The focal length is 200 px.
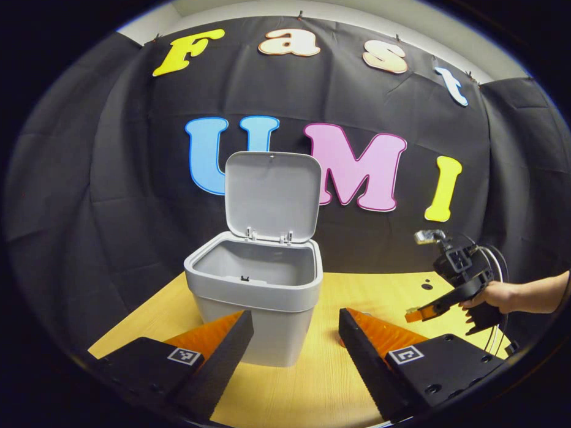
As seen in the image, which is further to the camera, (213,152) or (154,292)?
(154,292)

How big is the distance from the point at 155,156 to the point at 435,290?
51.88 inches

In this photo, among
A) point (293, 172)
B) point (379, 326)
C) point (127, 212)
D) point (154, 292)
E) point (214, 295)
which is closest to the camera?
point (379, 326)

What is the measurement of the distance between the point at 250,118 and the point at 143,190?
22.28 inches

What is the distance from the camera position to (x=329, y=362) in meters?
0.323

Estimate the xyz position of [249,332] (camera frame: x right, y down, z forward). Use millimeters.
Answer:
(-30, 105, 125)

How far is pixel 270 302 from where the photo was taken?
0.754 ft

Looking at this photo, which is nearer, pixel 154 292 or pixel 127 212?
pixel 127 212

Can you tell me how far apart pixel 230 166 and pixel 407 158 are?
589 mm

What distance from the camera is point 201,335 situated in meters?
0.092

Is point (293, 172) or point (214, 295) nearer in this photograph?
point (214, 295)

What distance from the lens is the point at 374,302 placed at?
566 millimetres

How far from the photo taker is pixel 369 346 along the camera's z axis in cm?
7.6

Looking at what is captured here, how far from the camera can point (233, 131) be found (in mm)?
594

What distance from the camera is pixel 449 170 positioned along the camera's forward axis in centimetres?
56.5

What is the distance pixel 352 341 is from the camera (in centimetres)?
9.4

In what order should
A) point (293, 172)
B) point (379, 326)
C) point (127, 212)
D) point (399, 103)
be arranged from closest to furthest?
point (379, 326) → point (293, 172) → point (399, 103) → point (127, 212)

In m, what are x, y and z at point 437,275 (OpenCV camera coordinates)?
(0.729, 0.337, 0.691)

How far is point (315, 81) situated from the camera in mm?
511

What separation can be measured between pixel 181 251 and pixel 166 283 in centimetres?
30.8

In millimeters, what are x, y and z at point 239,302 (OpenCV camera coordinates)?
(-64, 137, 238)

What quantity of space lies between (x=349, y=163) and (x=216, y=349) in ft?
2.121

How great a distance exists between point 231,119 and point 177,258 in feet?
2.368
